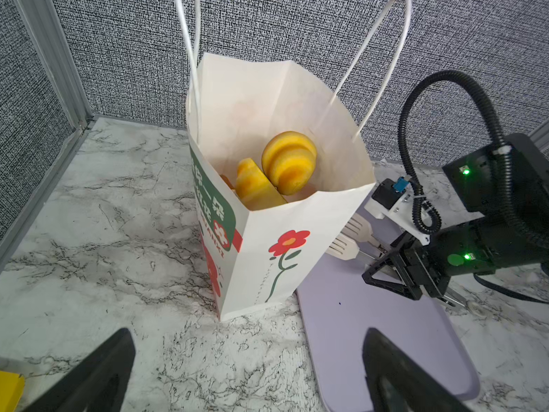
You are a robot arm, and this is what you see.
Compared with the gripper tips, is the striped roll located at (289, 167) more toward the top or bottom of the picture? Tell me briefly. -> The striped roll located at (289, 167) is nearer the top of the picture than the gripper tips.
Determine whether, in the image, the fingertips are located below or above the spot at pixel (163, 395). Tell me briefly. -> In the image, the fingertips are above the spot at pixel (163, 395).
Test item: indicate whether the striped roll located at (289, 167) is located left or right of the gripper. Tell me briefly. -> Should be right.
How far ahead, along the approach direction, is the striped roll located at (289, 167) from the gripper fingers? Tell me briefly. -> Looks like 17.2 cm.
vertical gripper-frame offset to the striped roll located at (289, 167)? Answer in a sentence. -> Jog 1.2 cm up.
